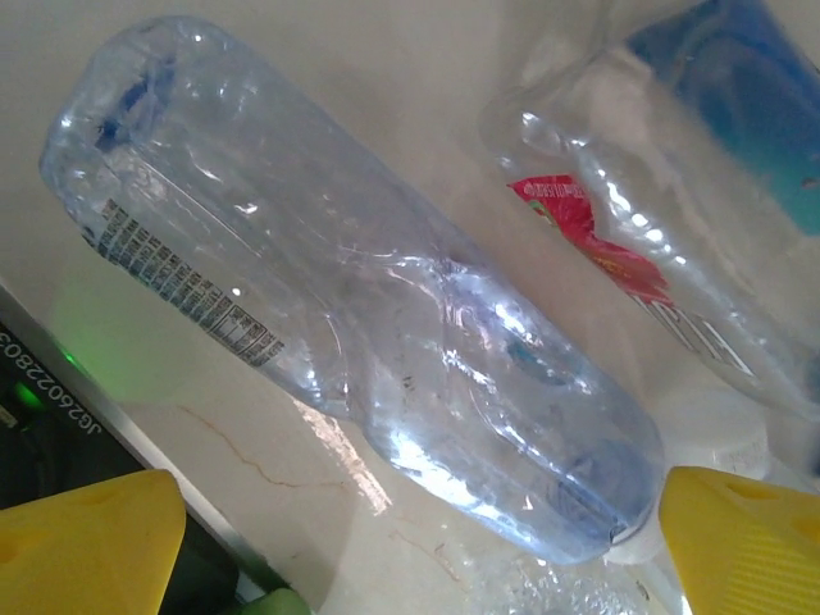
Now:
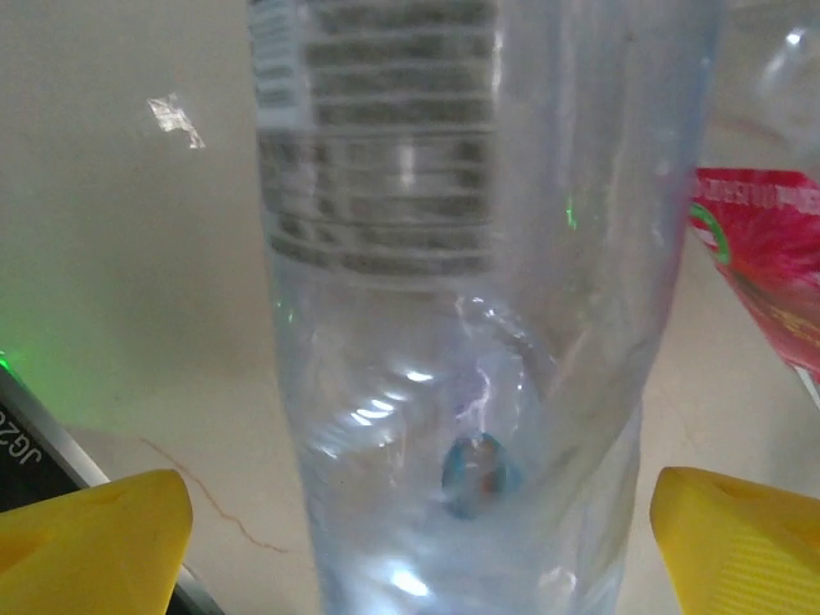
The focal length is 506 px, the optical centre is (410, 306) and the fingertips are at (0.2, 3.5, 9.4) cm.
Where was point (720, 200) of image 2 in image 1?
[543, 196]
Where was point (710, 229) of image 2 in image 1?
[545, 214]
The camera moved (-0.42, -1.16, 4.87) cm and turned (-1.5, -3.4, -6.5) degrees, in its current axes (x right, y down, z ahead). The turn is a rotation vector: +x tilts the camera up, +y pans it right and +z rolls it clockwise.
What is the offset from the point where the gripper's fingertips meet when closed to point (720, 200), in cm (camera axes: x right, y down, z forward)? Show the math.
In image 1: (543, 196)
Lens distortion: small
With the camera's turn undone = (543, 196) rotated by (1.5, 3.4, 6.5) degrees = (589, 198)
Disparity in x = 589 - 720 = -131 px
Pixels from centre = 589 - 410 = 179 px
Depth = (focal length * move right - pixels from centre * move ahead) / disparity = (506 * (-0.42) - 179 * 4.87) / (-131) = (-212.52 - 871.73) / (-131) = -1084.25 / (-131) = 8.3 cm
Right of the camera = (x - centre x) * depth / focal length = (720 - 410) * 8.3 / 506 = 5.1 cm
Down from the camera = (y - centre y) * depth / focal length = (200 - 306) * 8.3 / 506 = -1.7 cm
From the fingertips = (right, down, depth) - fingertips = (5.1, -1.7, 8.3) - (0.2, 3.5, 9.4) = (4.9, -5.2, -1.1) cm
Between the fingers? no
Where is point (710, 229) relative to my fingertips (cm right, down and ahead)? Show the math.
In image 1: (545, 214)
Lens distortion: small
With the camera's turn undone = (545, 214) rotated by (1.5, 3.4, 6.5) degrees = (589, 216)
Disparity in x = 589 - 710 = -121 px
Pixels from centre = 589 - 410 = 179 px
Depth = (focal length * move right - pixels from centre * move ahead) / disparity = (506 * (-0.42) - 179 * 4.87) / (-121) = (-212.52 - 871.73) / (-121) = -1084.25 / (-121) = 9.0 cm
Right of the camera = (x - centre x) * depth / focal length = (710 - 410) * 9.0 / 506 = 5.3 cm
Down from the camera = (y - centre y) * depth / focal length = (229 - 306) * 9.0 / 506 = -1.4 cm
From the fingertips = (right, down, depth) - fingertips = (5.3, -1.4, 9.0) - (0.2, 3.5, 9.4) = (5.1, -4.9, -0.4) cm
Between the fingers? no
